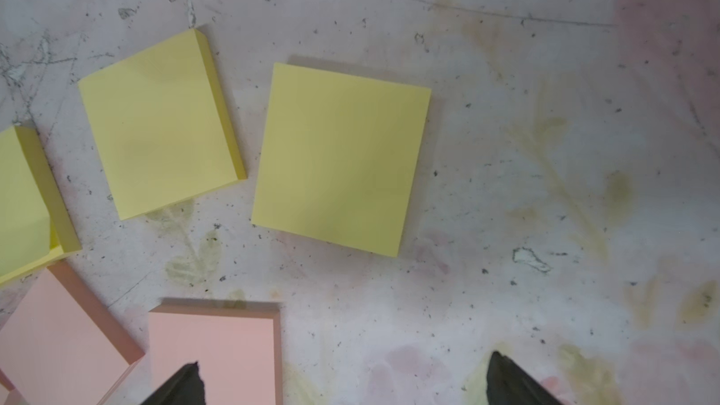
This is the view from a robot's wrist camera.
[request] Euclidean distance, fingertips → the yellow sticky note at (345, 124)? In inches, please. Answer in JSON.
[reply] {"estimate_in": 4.0}
